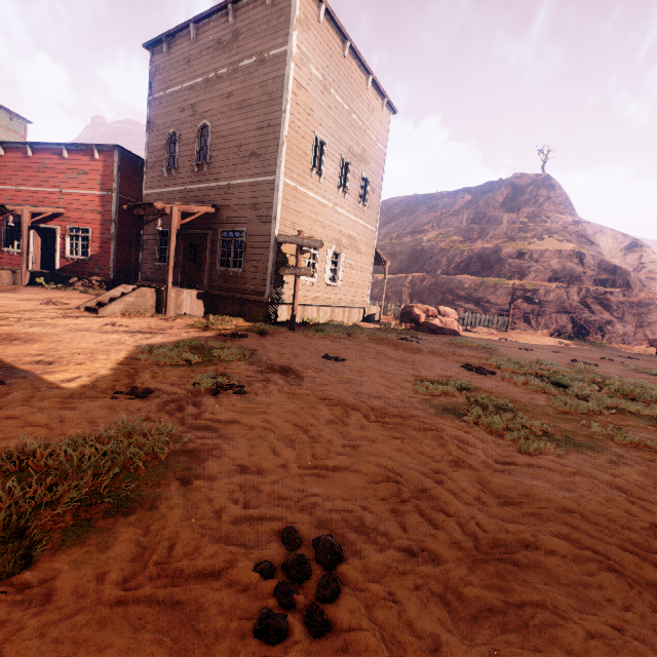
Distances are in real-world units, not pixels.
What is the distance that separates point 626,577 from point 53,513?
3481mm

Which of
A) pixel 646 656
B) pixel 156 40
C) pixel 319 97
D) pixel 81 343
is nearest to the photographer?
pixel 646 656

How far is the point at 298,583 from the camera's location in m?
1.69

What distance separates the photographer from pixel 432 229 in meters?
42.7

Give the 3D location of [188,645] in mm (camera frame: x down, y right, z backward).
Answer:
(1308, -579, -1356)

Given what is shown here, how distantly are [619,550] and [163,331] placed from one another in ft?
29.4

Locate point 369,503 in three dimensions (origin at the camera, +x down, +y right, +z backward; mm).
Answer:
(1282, 297, -2406)

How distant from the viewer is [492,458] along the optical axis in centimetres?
338

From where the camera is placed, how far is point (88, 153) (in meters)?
15.6

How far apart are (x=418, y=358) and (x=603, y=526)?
20.5 ft

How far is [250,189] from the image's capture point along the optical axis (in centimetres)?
1151

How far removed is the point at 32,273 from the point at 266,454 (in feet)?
60.1

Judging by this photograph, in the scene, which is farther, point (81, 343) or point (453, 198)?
point (453, 198)

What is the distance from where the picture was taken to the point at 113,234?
618 inches

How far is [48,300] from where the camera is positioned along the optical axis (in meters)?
11.4

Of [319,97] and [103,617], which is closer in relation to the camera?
[103,617]

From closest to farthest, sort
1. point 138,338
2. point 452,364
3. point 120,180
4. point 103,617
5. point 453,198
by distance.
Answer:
point 103,617, point 138,338, point 452,364, point 120,180, point 453,198

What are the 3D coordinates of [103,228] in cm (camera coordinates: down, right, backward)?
(-481, -1084, -1580)

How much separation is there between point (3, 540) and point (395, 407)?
4.00 meters

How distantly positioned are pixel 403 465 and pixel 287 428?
125 cm

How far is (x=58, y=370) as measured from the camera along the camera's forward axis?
460 cm

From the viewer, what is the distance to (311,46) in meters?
11.2

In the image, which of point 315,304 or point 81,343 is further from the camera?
point 315,304
